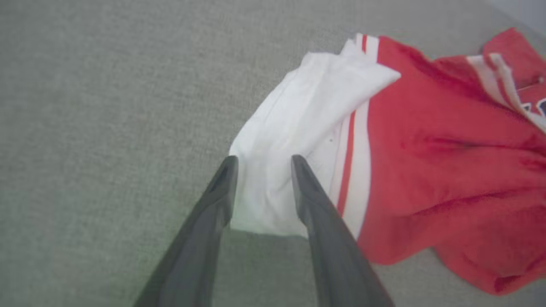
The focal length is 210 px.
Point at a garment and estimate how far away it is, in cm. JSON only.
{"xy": [292, 127], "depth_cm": 11.8}
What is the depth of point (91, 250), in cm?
9.9
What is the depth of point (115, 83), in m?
0.12
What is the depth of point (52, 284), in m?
0.09
